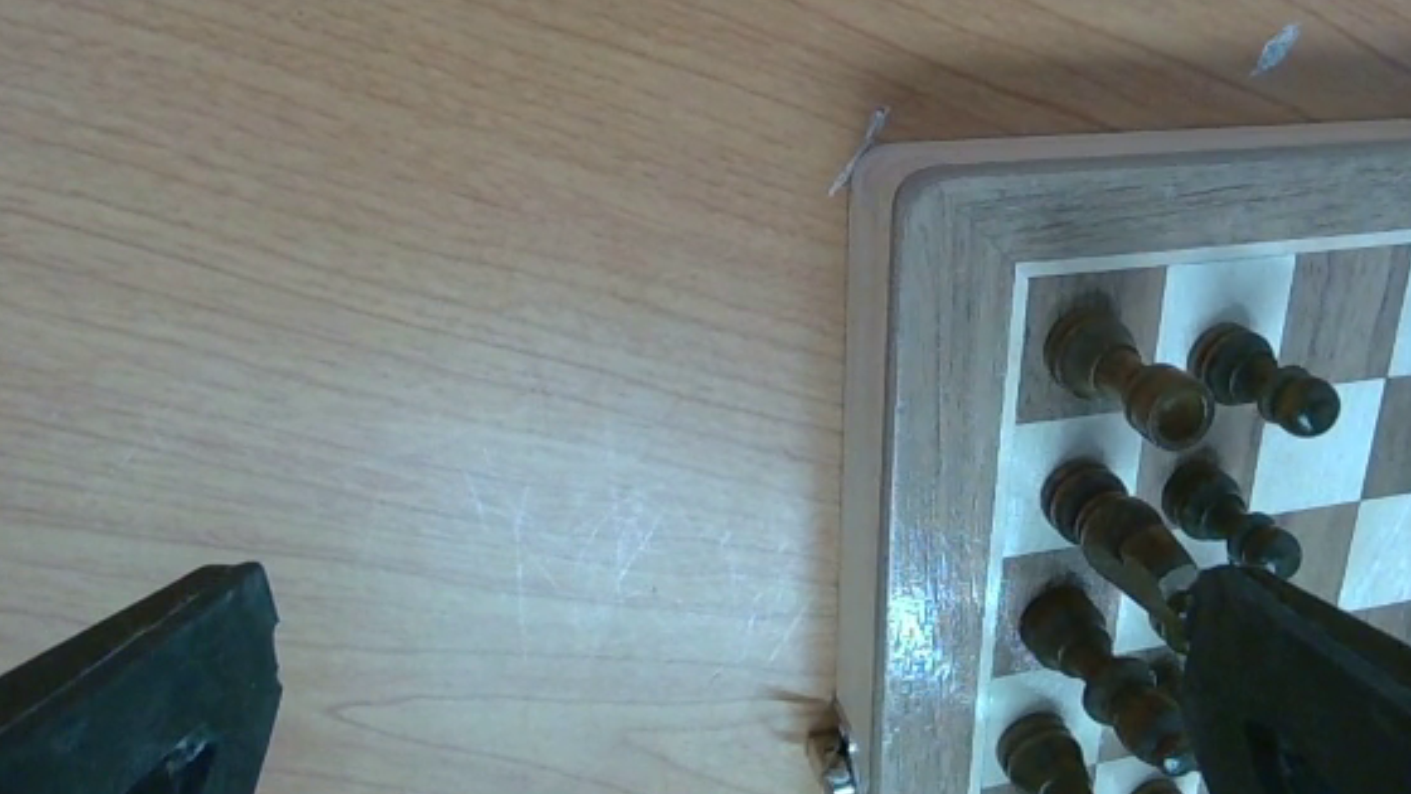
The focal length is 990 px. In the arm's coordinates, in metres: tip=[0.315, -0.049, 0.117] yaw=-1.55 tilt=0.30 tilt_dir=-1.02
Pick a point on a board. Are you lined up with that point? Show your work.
Board: at (1374, 248)
Where the gripper would land: (593, 305)
Error right in the image ≈ 0.158 m
Error up in the image ≈ 0.008 m
Image right, in the arm's axes = (cos(yaw), sin(yaw)) = (cos(-1.55), sin(-1.55)) = (0.021, -1.000)
Image up, in the arm's axes = (-sin(yaw), cos(yaw)) = (1.000, 0.021)
Move = error right · image right + error up · image up = 0.158 · (0.021, -1.000) + 0.008 · (1.000, 0.021) = (0.011, -0.158) m
Goal = tip + move = (0.315, -0.049) + (0.011, -0.158) = (0.326, -0.207) m
Distance to move = √(0.011² + (-0.158)²) = 0.158 m
Lined up (within 0.02 m)? 0.158 ≥ 0.02, so no
